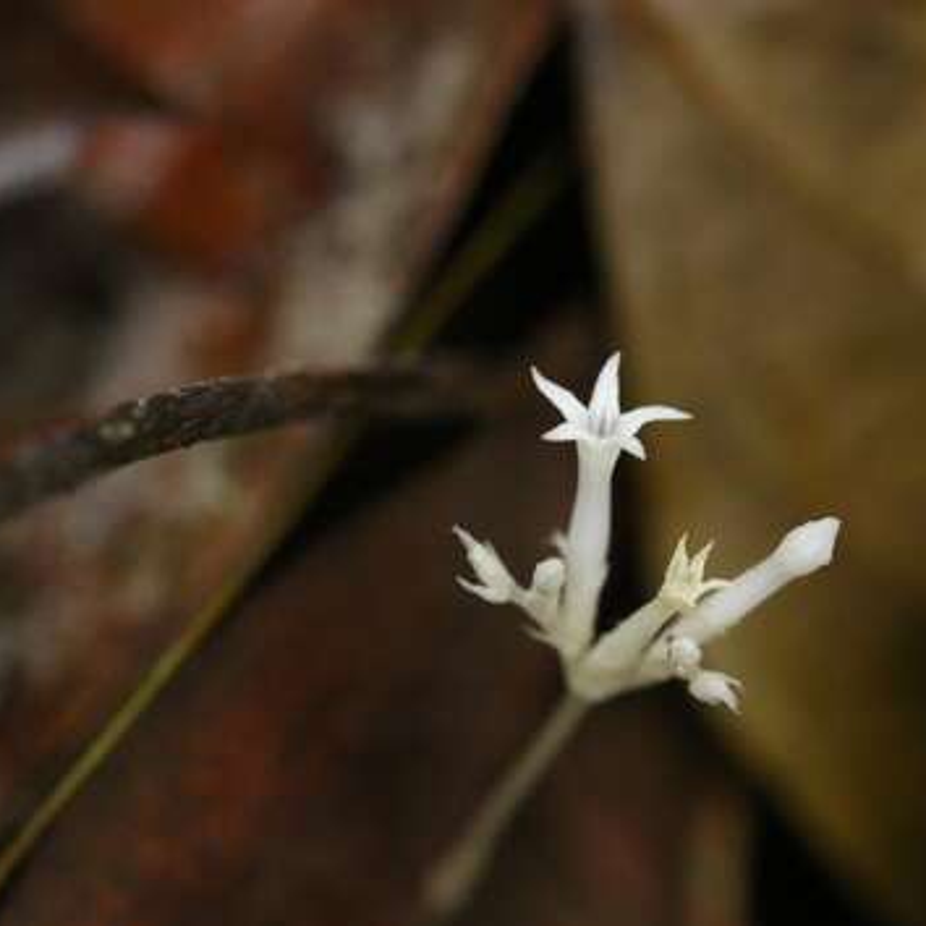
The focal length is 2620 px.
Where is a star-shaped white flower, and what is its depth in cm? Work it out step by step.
Pixel: (602, 414)
Edge pixels: (540, 391), (689, 417)
Size in pixels = √((689 - 540)² + (417 - 391)²) = 151 px
Real size ≈ 1.0 cm
Distance from the camera = focal length · real size / size in pixels = 2620 · 1.0 / 151 = 17.4 cm
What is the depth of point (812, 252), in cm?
23.1
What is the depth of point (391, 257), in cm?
22.2
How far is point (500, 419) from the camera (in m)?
0.229
